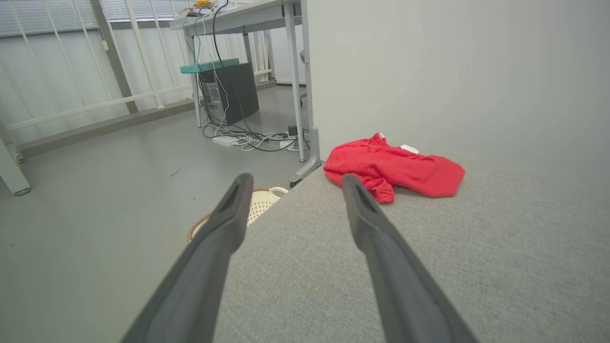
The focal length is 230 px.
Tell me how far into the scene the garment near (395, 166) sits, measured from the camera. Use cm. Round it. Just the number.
35
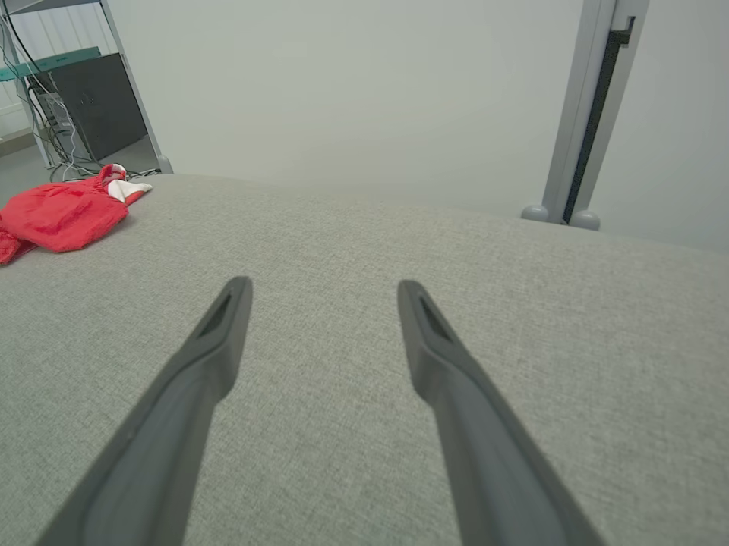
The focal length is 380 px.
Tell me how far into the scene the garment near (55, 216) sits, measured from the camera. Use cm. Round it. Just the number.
36
